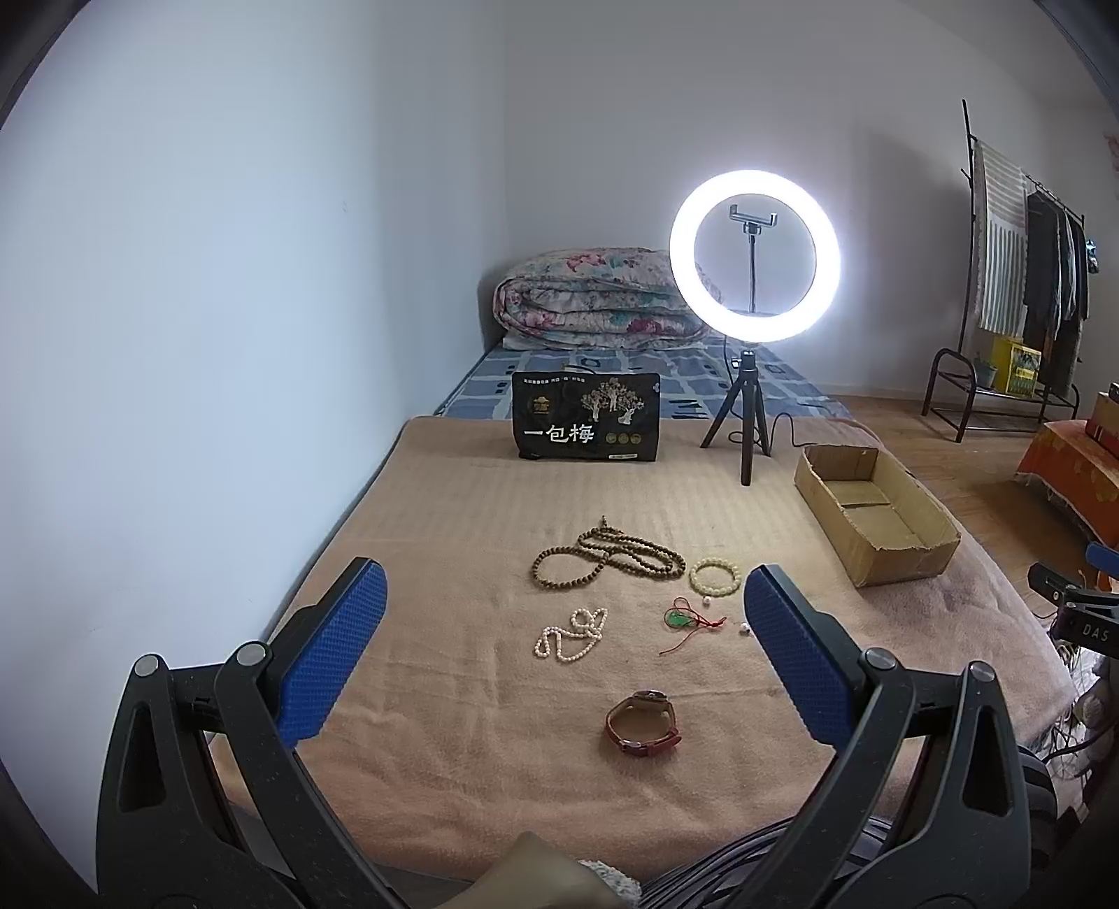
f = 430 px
So how far away from us is the wristwatch at (650, 702) in this picture?
A) 30.8 centimeters
B) 15.8 centimeters
A
Of the tripod at (747, 386) and the tan blanket at (456, 743), which has the smaller depth?
A) the tripod
B) the tan blanket
B
From end to end, how long is the black bag at (565, 414)?
A) 23.6 centimeters
B) 104.1 centimeters
C) 38.7 centimeters
D) 63.4 centimeters
A
How much is the width of the black bag at (565, 414)?
A) 8.4 centimeters
B) 14.1 centimeters
C) 5.0 centimeters
B
